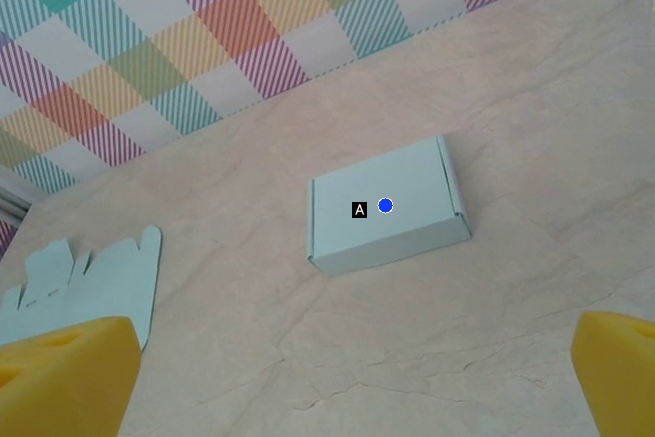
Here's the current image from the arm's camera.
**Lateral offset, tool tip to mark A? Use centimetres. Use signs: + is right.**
3.4

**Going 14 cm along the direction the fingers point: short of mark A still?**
Yes.

